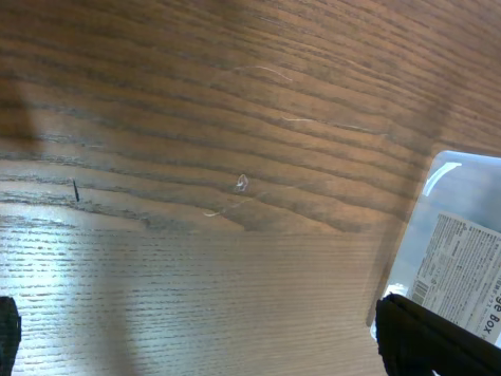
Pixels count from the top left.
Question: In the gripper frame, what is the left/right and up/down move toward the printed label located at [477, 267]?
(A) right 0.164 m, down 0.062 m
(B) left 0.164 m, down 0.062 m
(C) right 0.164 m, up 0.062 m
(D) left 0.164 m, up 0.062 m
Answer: A

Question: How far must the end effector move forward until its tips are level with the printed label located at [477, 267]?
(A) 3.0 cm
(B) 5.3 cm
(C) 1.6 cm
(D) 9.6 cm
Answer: D

